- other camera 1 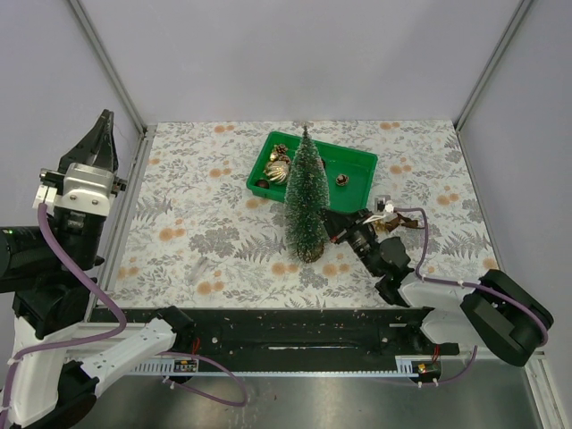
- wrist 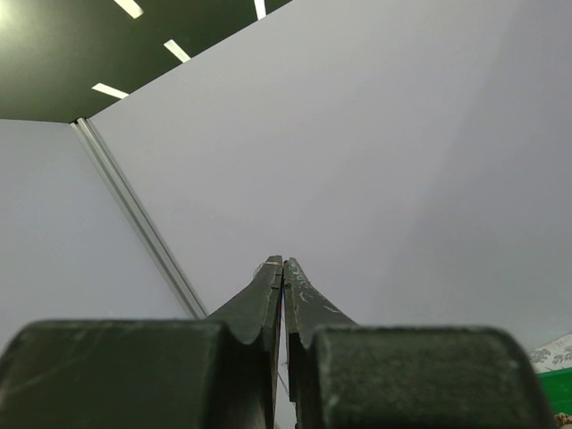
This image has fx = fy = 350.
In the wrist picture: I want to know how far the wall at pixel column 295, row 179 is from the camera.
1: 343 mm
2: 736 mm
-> 2
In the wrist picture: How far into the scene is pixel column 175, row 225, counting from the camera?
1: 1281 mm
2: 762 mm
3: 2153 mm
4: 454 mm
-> 2
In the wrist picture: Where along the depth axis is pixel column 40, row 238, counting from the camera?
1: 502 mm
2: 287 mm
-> 1
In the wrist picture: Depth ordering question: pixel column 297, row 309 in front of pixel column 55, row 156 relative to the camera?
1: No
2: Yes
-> 2
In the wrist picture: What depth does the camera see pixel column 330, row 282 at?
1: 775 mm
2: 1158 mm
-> 1
